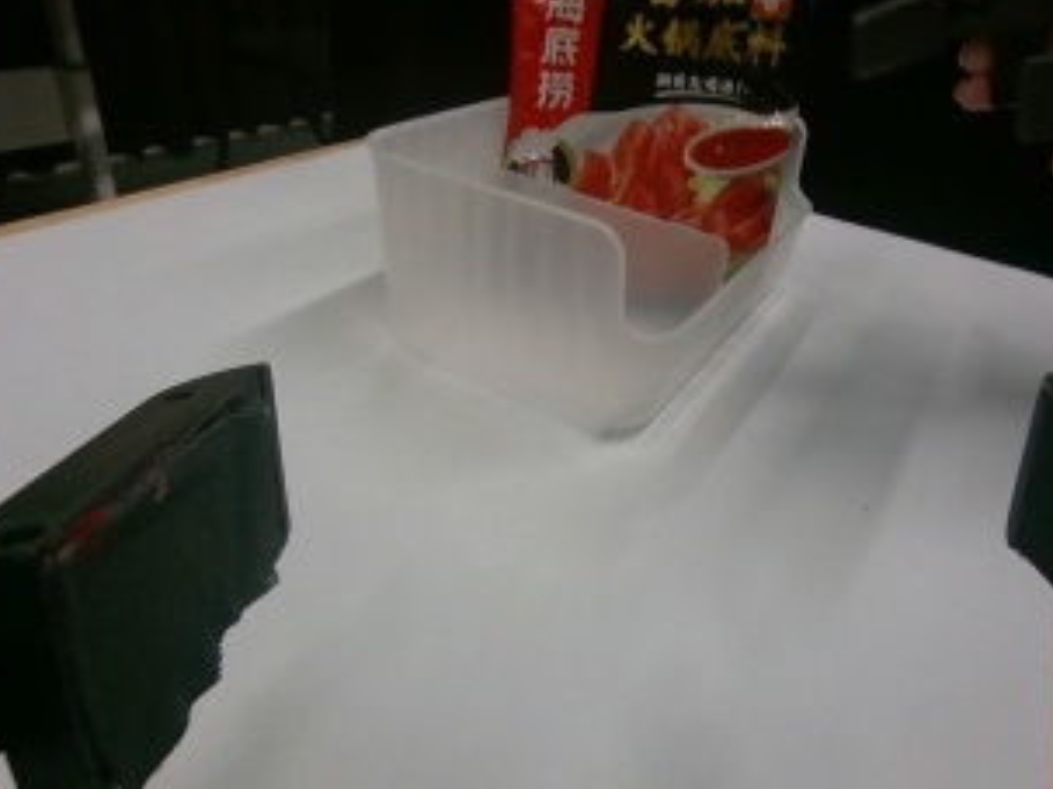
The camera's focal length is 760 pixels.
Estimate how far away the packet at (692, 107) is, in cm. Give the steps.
Physical span ≈ 13.6 cm
Edge pixels: (511, 98), (792, 113)
Span in pixels = √((792 - 511)² + (113 - 98)²) = 281 px
Distance = focal length × physical span / span in pixels = 760 × 13.6 / 281 = 36.8 cm
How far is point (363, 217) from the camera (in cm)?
46.8
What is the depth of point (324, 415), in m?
0.298
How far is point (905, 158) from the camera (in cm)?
61.8
